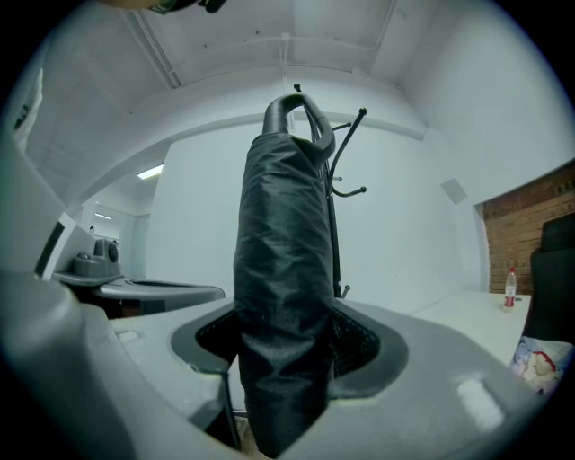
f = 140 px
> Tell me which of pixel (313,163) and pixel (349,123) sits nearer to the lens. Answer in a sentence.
Pixel (313,163) is the nearer one.
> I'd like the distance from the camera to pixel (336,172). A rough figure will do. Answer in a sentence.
It's about 78 centimeters away.
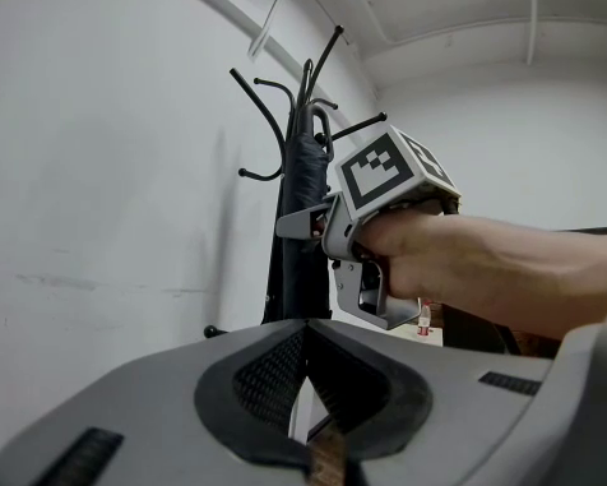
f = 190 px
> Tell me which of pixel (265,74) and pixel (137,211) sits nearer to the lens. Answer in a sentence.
Pixel (137,211) is the nearer one.
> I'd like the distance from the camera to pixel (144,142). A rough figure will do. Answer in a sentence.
It's about 40 centimeters away.
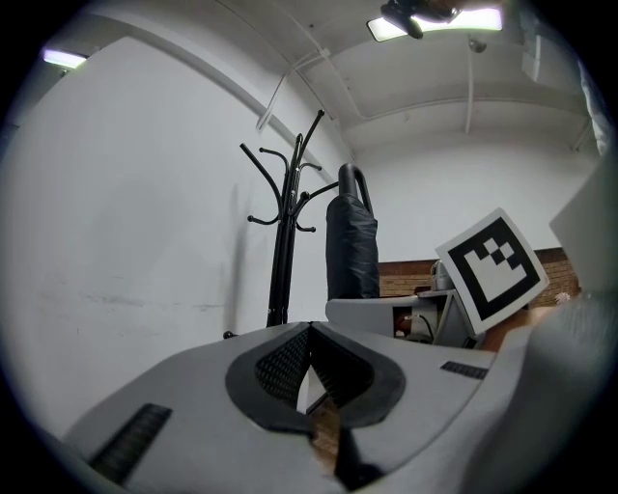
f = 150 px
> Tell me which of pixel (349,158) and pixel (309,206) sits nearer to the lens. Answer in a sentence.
Pixel (309,206) is the nearer one.
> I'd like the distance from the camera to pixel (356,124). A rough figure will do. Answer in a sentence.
It's about 171 centimeters away.
